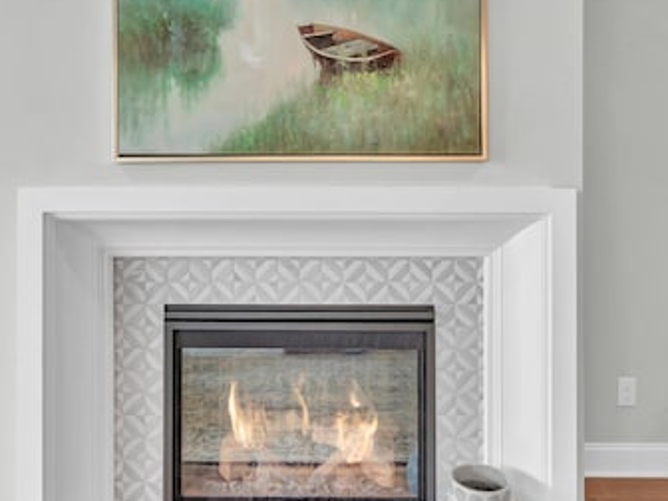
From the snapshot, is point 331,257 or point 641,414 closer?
point 331,257

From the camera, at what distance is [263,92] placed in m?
2.38

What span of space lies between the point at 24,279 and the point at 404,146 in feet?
3.99

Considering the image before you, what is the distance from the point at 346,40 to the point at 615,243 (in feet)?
5.13

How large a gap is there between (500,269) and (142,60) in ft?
4.27

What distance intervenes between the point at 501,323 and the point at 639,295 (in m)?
1.07

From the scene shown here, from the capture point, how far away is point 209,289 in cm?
252

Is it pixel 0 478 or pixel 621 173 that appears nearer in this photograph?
pixel 0 478

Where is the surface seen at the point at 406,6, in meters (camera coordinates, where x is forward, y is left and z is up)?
(2.38, -0.22, 0.75)

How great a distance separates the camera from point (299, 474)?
2646 millimetres

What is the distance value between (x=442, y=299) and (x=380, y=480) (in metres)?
0.63

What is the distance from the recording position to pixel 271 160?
2395 mm

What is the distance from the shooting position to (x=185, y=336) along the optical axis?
99.7 inches

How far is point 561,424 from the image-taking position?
2.40 m

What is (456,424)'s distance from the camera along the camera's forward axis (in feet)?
8.56

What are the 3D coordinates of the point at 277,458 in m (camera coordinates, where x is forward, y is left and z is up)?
(2.64, 0.19, -0.68)

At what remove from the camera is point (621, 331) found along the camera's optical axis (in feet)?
10.9

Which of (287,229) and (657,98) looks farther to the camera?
(657,98)

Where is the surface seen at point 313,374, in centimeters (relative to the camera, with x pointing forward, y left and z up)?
(262, 7, -41)

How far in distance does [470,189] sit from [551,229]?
27cm

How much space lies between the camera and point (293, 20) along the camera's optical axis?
2.36 meters
